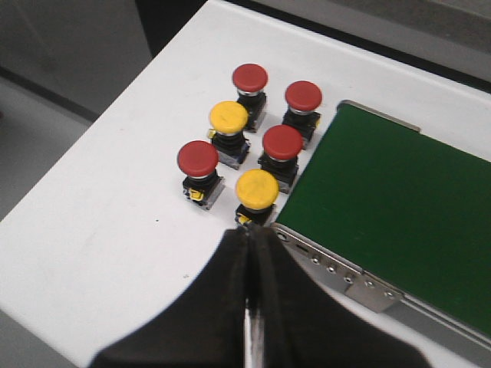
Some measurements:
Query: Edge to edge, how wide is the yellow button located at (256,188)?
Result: Close to 3.7 cm.
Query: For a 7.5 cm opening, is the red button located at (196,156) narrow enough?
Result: yes
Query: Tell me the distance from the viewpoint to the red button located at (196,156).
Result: Looks like 34.2 cm.
